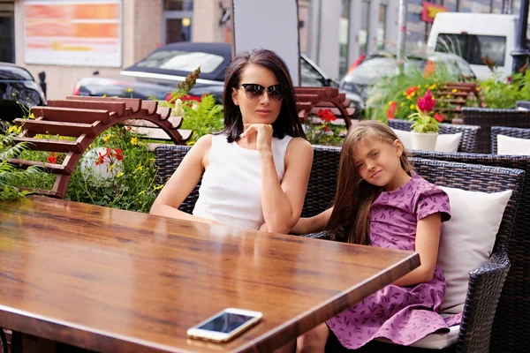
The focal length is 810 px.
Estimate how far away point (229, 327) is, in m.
1.50
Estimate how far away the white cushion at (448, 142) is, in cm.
461.7
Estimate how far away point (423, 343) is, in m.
2.44
